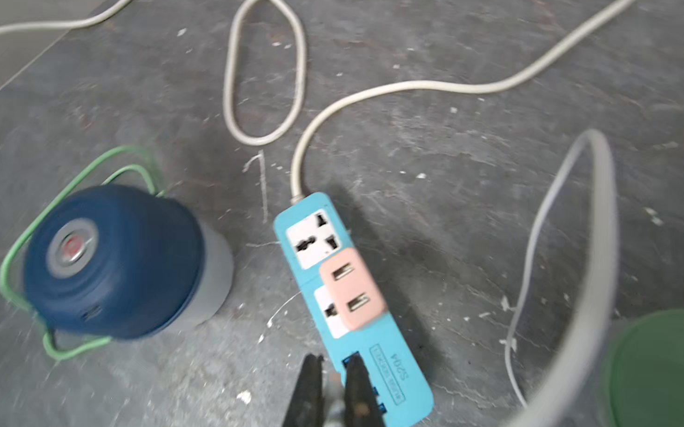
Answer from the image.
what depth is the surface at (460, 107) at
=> 11.2 inches.
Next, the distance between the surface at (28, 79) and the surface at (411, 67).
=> Roughly 18.6 inches.
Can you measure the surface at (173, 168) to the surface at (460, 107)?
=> approx 11.2 inches
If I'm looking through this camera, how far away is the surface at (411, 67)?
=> It's 11.9 inches away.
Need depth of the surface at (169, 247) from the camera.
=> Roughly 7.3 inches.
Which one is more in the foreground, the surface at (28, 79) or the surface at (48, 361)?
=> The surface at (48, 361) is the nearer one.
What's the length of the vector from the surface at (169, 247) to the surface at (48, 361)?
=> roughly 7.9 inches
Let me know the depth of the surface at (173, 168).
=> Approximately 12.2 inches.
